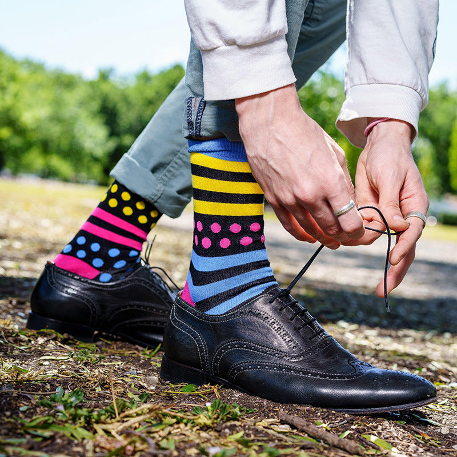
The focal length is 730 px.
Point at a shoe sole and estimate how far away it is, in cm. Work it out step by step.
Position in the image: (203, 377)
Edges: (162, 371), (434, 400)
Apparent size = sqrt((434 - 162)^2 + (400 - 371)^2) = 274 px
Actual size ≈ 28.7 cm
Distance = focal length * actual size / apparent size = 730 * 28.7 / 274 = 76.5 cm
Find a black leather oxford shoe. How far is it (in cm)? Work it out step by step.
Position in the image: (281, 357)
Edges: (165, 328), (435, 399)
Apparent size = sqrt((435 - 165)^2 + (399 - 328)^2) = 279 px
Actual size ≈ 28.1 cm
Distance = focal length * actual size / apparent size = 730 * 28.1 / 279 = 73.5 cm
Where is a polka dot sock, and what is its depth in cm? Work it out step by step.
Position in the image: (225, 229)
Edges: (221, 138), (228, 309)
Apparent size = sqrt((228 - 221)^2 + (309 - 138)^2) = 171 px
Actual size ≈ 18.0 cm
Distance = focal length * actual size / apparent size = 730 * 18.0 / 171 = 76.8 cm
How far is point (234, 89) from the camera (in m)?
0.66
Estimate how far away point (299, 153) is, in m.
0.65
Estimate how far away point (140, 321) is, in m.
0.90
